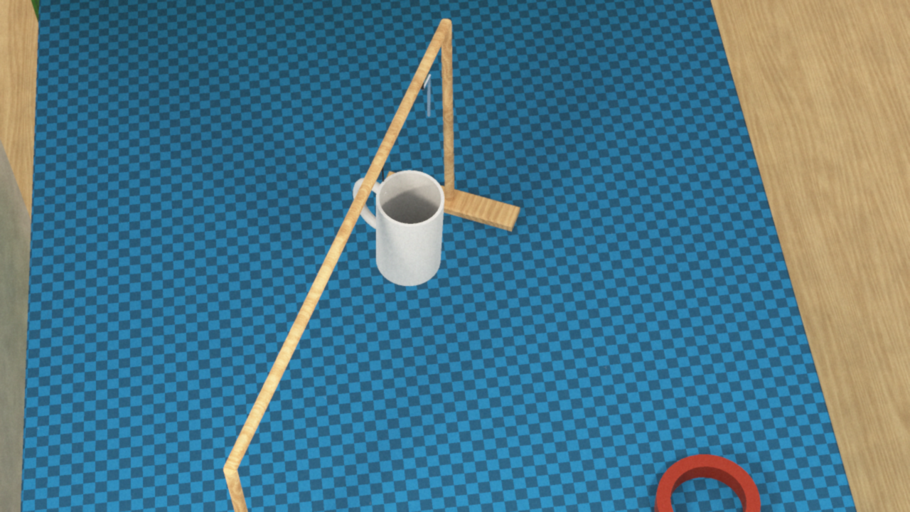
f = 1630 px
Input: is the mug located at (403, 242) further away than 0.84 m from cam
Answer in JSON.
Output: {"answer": true}
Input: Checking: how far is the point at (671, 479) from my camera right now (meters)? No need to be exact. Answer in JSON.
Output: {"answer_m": 1.7}
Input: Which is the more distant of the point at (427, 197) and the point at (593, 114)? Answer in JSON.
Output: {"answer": "point at (593, 114)"}
